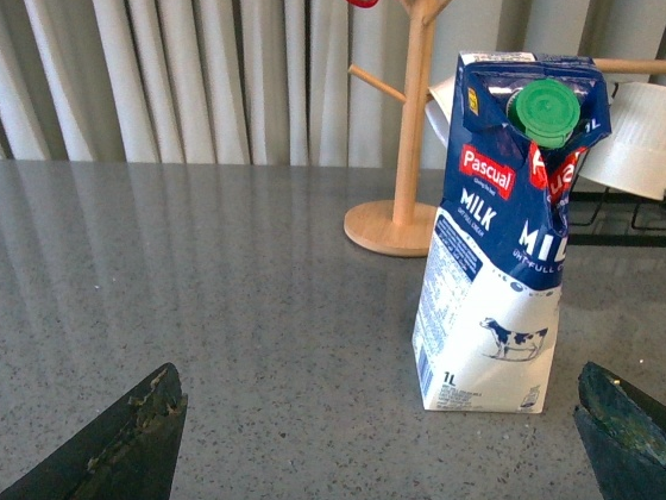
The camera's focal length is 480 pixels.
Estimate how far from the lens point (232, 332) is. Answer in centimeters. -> Depth: 36.0 cm.
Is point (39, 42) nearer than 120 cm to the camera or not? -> yes
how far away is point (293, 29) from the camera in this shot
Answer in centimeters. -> About 64.0 cm.
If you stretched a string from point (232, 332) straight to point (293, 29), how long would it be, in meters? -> Looks like 0.453 m.
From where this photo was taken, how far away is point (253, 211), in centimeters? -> Estimated at 57.8 cm.
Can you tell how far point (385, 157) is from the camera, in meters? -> Roughly 0.746 m from the viewpoint.
